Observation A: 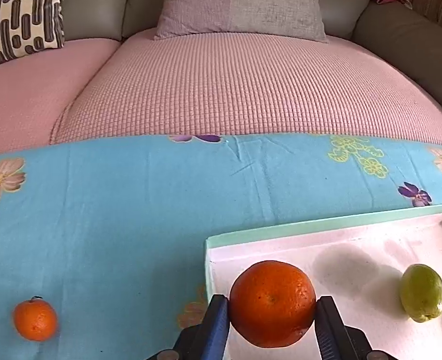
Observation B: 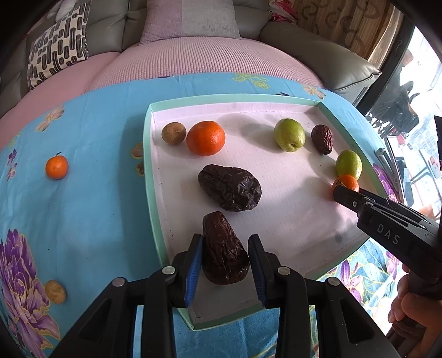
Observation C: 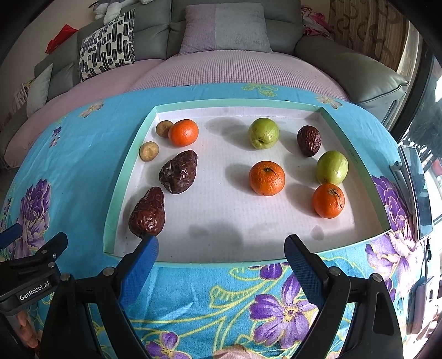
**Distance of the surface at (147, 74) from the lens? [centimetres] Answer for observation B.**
28.6

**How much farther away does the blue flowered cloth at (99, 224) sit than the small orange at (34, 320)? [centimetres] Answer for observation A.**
8.4

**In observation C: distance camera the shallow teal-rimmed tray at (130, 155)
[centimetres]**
17.7

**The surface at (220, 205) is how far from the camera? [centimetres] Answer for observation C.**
16.7

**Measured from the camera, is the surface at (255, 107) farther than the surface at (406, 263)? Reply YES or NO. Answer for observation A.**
YES

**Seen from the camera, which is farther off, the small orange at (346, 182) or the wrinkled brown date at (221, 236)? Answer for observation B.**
small orange

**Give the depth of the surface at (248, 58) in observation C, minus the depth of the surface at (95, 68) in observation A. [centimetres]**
-16.4

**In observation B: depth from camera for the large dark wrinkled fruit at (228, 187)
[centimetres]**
12.9

